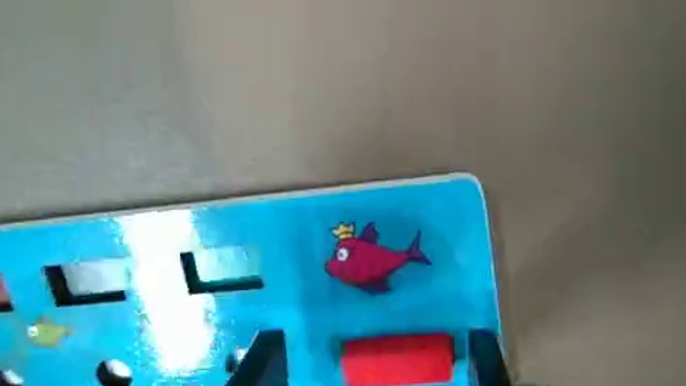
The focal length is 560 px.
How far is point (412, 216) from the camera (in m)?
0.156
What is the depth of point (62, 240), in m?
0.168
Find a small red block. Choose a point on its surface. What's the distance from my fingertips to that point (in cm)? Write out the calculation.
Where the fingertips would meet: pixel (380, 349), depth ≈ 15.6 cm
Small red block: pixel (410, 359), depth ≈ 16.1 cm
Ahead = object depth − fingertip depth = 16.1 − 15.6 = 0.5 cm
Right of the fingertips ≈ 0.9 cm
Down from the fingertips ≈ 0.5 cm
Total distance = √(ahead² + right² + down²) = √(0.5² + 0.9² + 0.5²) = 1.1 cm
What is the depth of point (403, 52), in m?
0.149
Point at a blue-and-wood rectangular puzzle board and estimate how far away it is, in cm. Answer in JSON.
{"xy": [133, 313], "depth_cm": 17.1}
